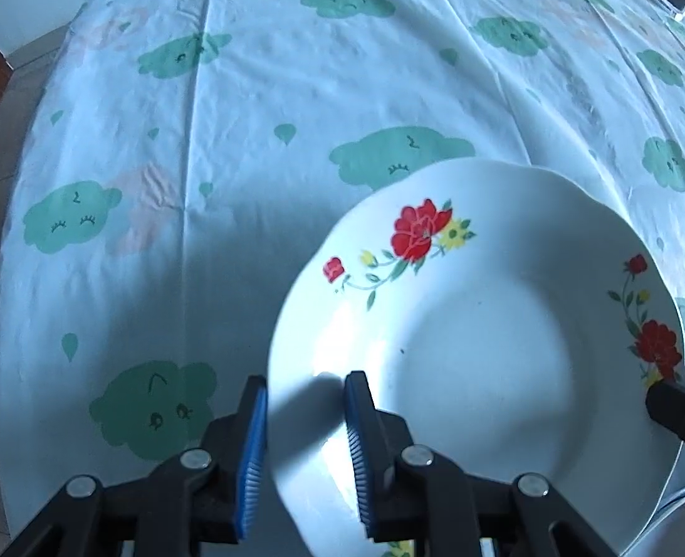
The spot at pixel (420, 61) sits 20.4 centimeters from the camera.
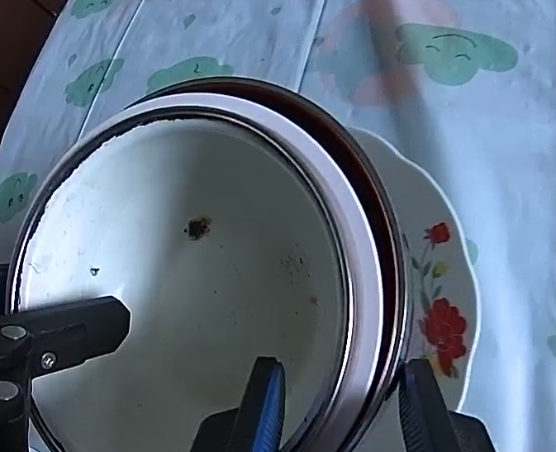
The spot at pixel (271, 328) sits 16.2 centimeters from the camera.
